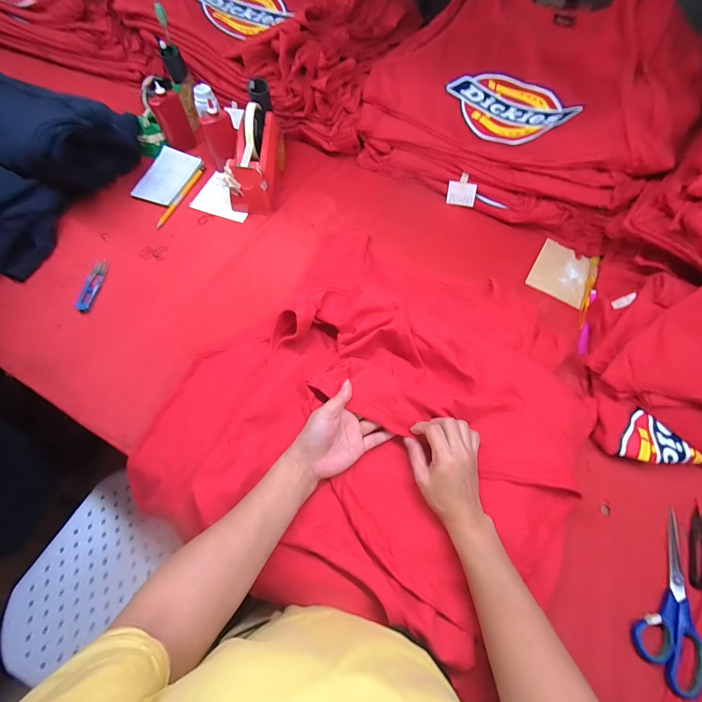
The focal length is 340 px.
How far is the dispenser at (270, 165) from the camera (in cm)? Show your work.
Opposite edges: (270, 111), (242, 212)
Physical size ≈ 19.6 cm
Size in the image = √((270 - 242)² + (212 - 111)²) = 105 px
Depth = focal length × physical size / size in the image = 340 × 19.6 / 105 = 63.5 cm
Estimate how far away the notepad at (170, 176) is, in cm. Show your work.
Opposite edges: (185, 152), (149, 202)
Physical size ≈ 12.1 cm
Size in the image = √((185 - 149)² + (202 - 152)²) = 62 px
Depth = focal length × physical size / size in the image = 340 × 12.1 / 62 = 66.4 cm
